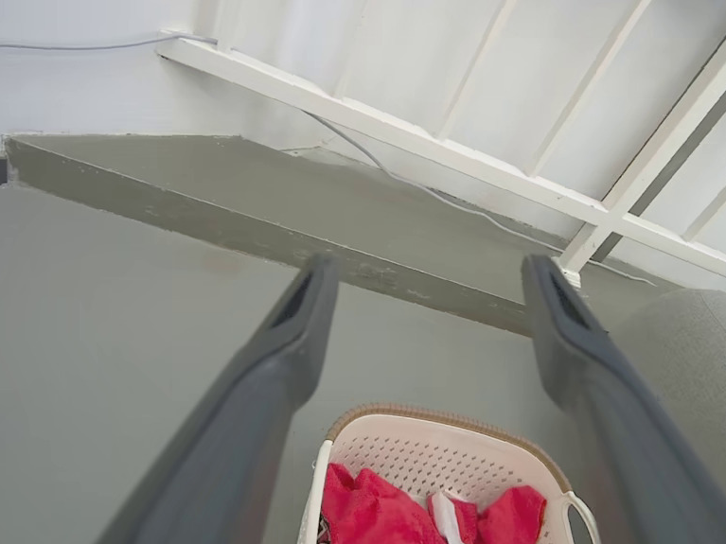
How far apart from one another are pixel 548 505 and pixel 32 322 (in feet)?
2.108

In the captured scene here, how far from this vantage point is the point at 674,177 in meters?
1.012

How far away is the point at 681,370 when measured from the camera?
1.799 feet

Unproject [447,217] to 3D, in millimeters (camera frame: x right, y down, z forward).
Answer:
(186, -122, 997)

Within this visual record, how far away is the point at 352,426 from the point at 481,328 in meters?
0.457

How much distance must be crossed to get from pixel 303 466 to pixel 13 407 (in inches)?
12.20

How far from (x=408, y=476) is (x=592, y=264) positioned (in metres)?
0.775

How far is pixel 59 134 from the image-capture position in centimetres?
73.3

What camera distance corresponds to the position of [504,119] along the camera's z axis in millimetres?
1019

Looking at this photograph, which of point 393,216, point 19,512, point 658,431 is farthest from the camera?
point 393,216

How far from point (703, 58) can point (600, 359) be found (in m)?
1.178

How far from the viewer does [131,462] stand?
514 millimetres

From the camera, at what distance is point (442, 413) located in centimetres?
51.0

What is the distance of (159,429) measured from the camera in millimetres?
547

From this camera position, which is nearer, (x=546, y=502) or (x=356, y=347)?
(x=546, y=502)

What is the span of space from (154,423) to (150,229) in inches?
13.20

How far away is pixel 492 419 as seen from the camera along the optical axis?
0.718 meters

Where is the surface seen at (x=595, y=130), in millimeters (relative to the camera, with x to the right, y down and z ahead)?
(549, -336, 1015)

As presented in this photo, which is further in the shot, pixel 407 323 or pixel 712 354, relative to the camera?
pixel 407 323

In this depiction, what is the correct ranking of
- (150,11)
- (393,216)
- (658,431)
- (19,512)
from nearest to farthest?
1. (658,431)
2. (19,512)
3. (150,11)
4. (393,216)

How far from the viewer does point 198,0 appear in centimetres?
70.2

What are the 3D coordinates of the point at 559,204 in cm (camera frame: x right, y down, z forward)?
(38.5, -13.2, 86.0)

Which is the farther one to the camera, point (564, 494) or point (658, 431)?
point (564, 494)
